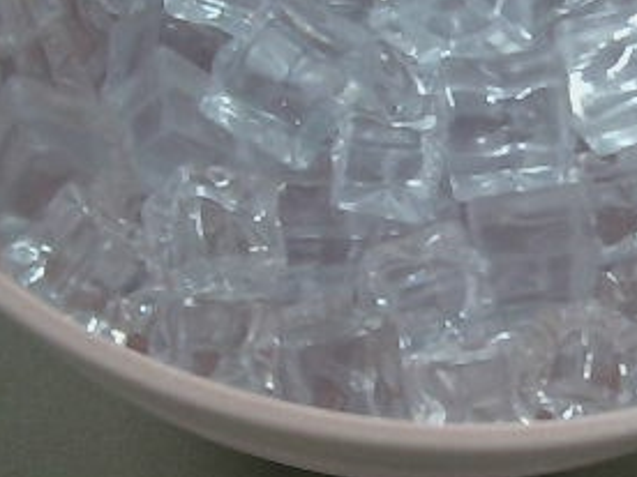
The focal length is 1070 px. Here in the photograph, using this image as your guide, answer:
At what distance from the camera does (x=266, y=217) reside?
0.193 meters

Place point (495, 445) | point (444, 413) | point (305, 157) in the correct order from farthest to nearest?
point (305, 157) → point (444, 413) → point (495, 445)

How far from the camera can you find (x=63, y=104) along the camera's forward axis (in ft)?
0.639

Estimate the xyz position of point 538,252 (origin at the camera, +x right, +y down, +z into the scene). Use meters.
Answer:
(0.040, 0.003, 0.192)

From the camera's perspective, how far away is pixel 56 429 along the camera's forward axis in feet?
0.783

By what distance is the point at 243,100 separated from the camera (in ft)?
0.658

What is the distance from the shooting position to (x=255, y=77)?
20.1cm

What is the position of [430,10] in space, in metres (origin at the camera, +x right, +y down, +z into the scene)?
(0.021, -0.044, 0.205)

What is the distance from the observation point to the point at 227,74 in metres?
0.202

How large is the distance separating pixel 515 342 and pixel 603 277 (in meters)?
0.024

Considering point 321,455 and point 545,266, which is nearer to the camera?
point 321,455

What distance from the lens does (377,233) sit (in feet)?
0.645

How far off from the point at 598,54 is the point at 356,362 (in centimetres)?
7.5

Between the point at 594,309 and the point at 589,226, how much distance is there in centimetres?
1.6

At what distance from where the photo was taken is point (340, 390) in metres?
0.184

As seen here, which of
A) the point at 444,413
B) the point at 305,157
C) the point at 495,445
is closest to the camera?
the point at 495,445

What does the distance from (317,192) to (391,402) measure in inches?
1.64

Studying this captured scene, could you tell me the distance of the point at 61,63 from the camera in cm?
20.4

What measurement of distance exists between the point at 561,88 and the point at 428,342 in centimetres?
5.7

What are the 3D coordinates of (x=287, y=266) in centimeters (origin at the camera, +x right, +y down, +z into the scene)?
(-0.5, 0.5, 19.2)

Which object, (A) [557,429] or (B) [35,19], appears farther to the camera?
(B) [35,19]
